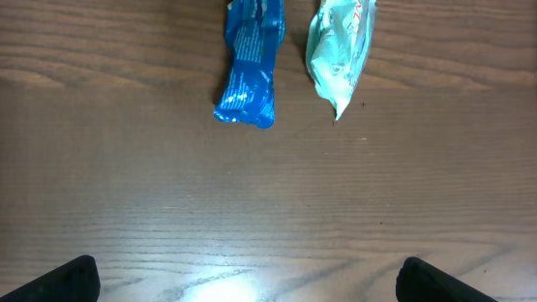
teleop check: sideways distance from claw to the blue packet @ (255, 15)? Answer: Right by 0.8 centimeters.
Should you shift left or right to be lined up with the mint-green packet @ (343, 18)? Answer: Right.
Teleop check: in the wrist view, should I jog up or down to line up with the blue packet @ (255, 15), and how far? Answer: Up by 6.7 centimeters.
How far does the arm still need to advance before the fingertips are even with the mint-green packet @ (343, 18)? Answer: 24.0 centimeters.
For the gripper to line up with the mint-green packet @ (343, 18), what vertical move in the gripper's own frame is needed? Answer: Up by 6.5 centimeters.
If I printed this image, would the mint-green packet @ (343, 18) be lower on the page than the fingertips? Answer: No.
